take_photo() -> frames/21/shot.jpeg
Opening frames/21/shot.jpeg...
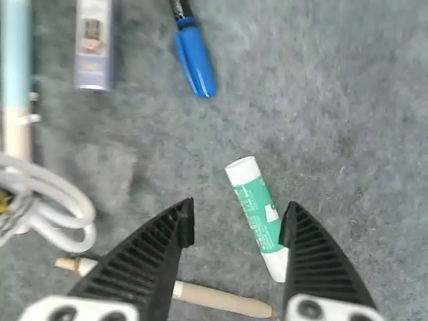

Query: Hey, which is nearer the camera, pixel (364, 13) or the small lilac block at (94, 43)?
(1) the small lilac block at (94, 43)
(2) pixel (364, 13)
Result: 1
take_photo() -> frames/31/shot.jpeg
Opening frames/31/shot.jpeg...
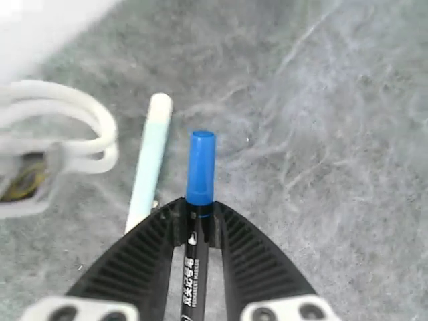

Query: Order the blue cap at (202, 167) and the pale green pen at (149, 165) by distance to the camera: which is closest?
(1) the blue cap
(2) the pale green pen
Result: 1
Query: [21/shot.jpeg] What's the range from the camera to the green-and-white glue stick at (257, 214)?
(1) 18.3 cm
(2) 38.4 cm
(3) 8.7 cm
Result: 1
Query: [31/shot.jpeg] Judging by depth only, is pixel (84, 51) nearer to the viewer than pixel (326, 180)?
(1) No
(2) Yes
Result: 2
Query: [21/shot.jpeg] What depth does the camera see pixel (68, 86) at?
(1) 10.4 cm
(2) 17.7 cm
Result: 2
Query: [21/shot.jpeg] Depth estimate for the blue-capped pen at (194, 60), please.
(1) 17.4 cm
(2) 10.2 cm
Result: 1
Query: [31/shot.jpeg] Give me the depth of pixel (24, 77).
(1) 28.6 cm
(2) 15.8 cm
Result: 2
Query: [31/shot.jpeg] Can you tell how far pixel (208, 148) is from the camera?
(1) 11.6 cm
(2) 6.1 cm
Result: 1
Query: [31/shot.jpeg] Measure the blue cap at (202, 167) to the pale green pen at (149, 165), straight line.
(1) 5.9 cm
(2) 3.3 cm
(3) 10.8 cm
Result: 1
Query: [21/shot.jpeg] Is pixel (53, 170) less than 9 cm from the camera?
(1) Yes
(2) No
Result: 2
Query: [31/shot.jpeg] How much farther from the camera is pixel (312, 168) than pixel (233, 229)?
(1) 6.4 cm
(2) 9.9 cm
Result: 1
